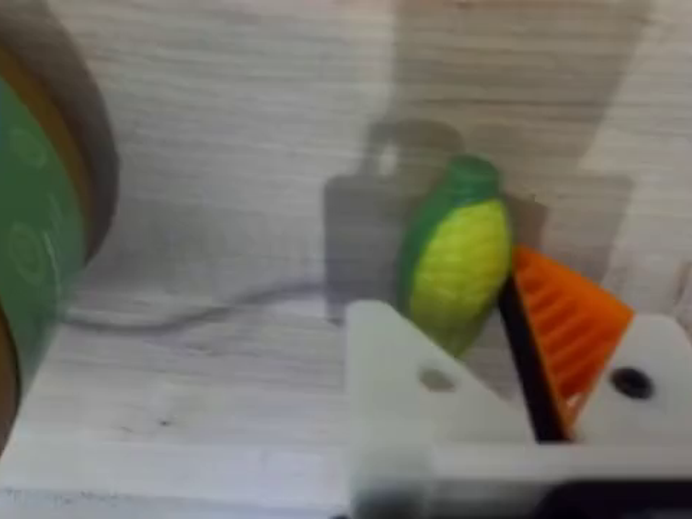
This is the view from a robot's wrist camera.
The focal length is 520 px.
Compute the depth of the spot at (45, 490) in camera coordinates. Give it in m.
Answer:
0.26 meters
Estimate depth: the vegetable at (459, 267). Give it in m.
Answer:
0.18 meters
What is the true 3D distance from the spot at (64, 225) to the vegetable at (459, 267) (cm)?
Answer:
12 centimeters
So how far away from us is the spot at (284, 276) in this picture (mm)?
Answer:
202 millimeters
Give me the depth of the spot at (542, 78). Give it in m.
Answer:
0.17 meters
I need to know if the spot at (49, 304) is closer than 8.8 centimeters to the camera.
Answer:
no
